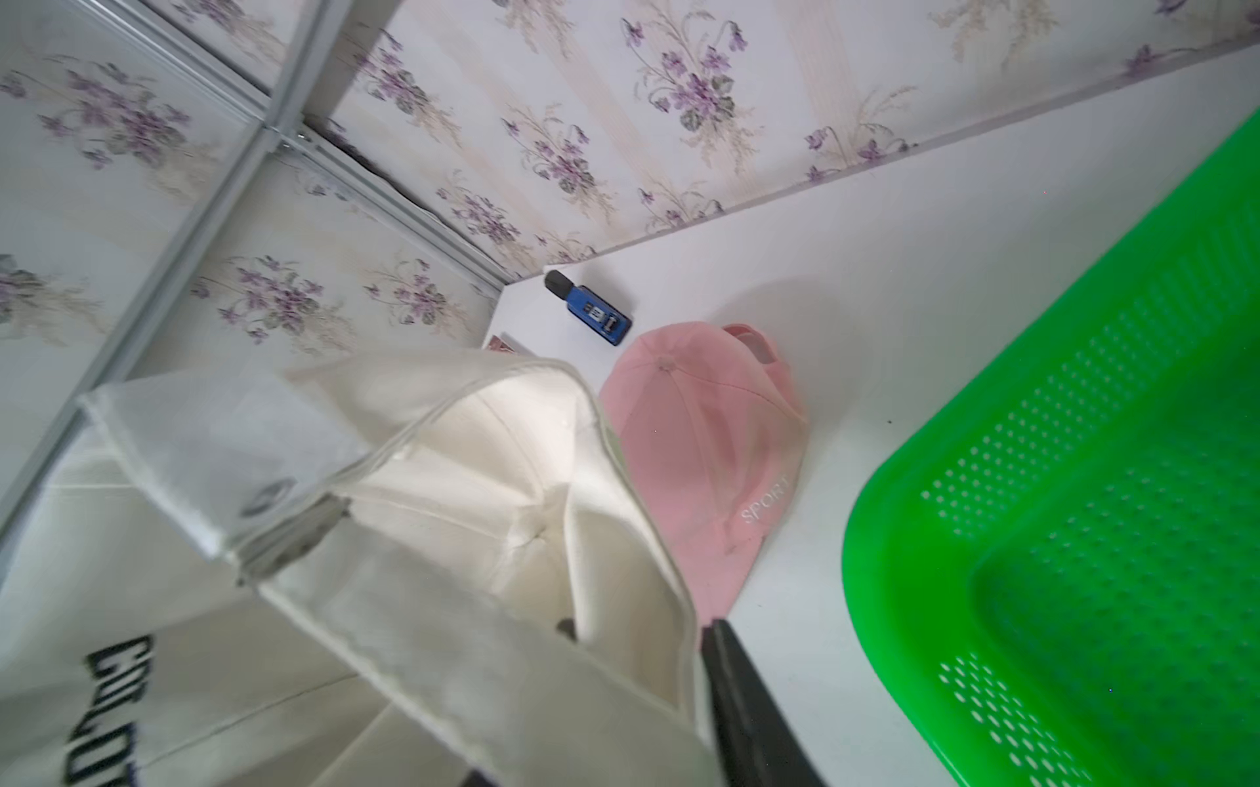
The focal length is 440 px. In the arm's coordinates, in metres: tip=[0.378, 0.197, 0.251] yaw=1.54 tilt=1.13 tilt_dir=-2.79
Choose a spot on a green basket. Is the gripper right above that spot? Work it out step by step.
Green basket: pixel (1091, 477)
Spot straight below the gripper: (898, 665)
Gap right in the image ≈ 0.118 m
Gap up in the image ≈ 0.081 m
Image right, in the arm's axes = (cos(yaw), sin(yaw)) = (cos(1.54), sin(1.54)) = (0.031, 1.000)
Image up, in the arm's axes = (-sin(yaw), cos(yaw)) = (-1.000, 0.031)
Move = gap right · image right + gap up · image up = 0.118 · (0.031, 1.000) + 0.081 · (-1.000, 0.031) = (-0.077, 0.121) m
Goal = tip + move = (0.378, 0.197) + (-0.077, 0.121) = (0.301, 0.318) m
Length of the move = √((-0.077)² + 0.121²) = 0.143 m
Lined up (within 0.02 m)? 0.143 ≥ 0.02, so no
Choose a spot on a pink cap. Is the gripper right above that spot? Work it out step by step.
Pink cap: pixel (703, 437)
Spot straight below the gripper: (898, 665)
Gap right in the image ≈ -0.074 m
Gap up in the image ≈ 0.129 m
Image right, in the arm's axes = (cos(yaw), sin(yaw)) = (cos(1.54), sin(1.54)) = (0.031, 1.000)
Image up, in the arm's axes = (-sin(yaw), cos(yaw)) = (-1.000, 0.031)
Move = gap right · image right + gap up · image up = -0.074 · (0.031, 1.000) + 0.129 · (-1.000, 0.031) = (-0.131, -0.070) m
Goal = tip + move = (0.378, 0.197) + (-0.131, -0.070) = (0.247, 0.127) m
Length of the move = √((-0.131)² + (-0.070)²) = 0.149 m
Lined up (within 0.02 m)? 0.149 ≥ 0.02, so no
